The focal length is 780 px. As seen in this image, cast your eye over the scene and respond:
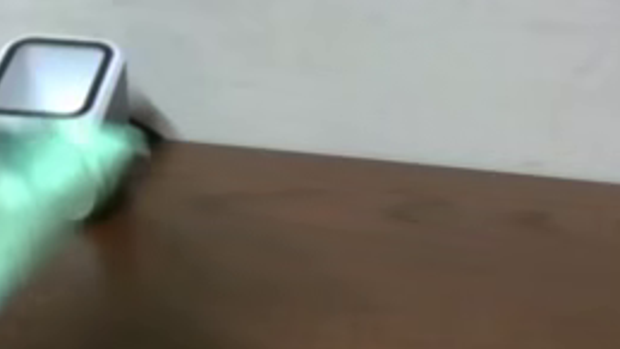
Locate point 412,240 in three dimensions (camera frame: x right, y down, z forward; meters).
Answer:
(0.067, 0.043, 0.498)

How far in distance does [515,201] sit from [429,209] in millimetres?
68

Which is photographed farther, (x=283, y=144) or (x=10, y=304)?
(x=283, y=144)

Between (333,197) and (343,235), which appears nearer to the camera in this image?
(343,235)

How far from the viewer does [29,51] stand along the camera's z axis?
0.533m

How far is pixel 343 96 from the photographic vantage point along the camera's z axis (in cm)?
60.3

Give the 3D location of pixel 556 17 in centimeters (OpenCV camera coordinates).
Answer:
(17.5, -11.0, 56.0)

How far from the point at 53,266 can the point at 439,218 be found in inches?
9.83

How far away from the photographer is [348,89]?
0.601 meters

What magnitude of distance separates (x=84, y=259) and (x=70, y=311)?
0.054m

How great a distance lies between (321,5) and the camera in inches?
22.77

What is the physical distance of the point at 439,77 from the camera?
0.588m

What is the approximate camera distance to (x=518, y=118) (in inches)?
23.34

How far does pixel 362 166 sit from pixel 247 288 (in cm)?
19.3

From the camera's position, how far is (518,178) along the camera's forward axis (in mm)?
597

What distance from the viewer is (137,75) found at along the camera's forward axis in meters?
0.618

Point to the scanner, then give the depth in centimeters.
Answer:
[41, 75], 51.5 centimeters

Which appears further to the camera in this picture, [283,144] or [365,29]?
[283,144]
